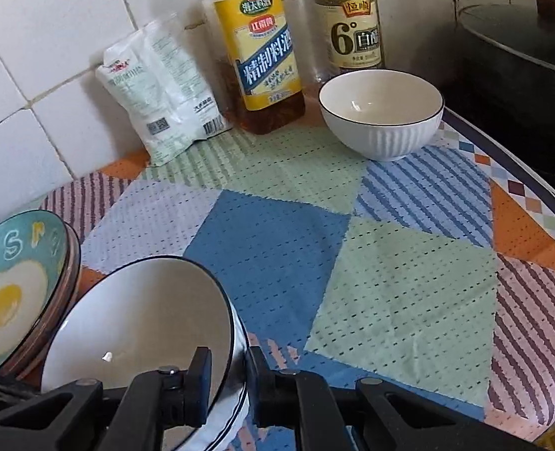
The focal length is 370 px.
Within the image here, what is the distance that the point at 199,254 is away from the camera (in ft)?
0.970

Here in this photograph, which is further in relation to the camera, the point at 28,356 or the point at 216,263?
the point at 216,263

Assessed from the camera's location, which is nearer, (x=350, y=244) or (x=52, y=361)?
(x=52, y=361)

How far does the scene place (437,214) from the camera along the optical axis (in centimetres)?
28.3

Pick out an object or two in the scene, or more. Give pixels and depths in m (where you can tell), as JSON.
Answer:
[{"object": "black lidded pot", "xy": [546, 71]}, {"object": "white packet", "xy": [165, 91], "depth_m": 0.352}, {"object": "patchwork cloth", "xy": [381, 276], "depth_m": 0.253}, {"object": "small white ribbed bowl", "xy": [381, 113], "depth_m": 0.352}]

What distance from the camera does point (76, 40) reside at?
1.051 ft

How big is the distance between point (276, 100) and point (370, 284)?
0.748ft

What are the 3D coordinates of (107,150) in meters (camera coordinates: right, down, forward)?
(-0.205, -0.098, 0.417)

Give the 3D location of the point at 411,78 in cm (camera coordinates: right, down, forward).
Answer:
(13.7, -14.9, 33.5)

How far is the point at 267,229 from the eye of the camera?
0.301m

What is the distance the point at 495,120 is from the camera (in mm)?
368

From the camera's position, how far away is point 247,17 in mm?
314

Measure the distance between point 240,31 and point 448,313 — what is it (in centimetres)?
29.7

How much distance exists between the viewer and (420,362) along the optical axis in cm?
20.3

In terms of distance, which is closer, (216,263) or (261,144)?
(216,263)

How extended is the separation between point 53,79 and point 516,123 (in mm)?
509

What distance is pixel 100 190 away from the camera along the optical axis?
0.392 m

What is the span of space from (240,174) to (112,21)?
22.1 centimetres
